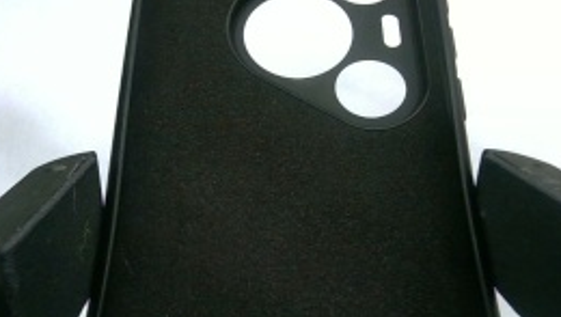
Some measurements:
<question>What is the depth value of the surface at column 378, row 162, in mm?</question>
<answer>approx. 95 millimetres</answer>
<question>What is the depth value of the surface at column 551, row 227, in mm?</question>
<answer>approx. 74 millimetres</answer>
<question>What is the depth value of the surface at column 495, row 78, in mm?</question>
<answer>approx. 263 millimetres</answer>
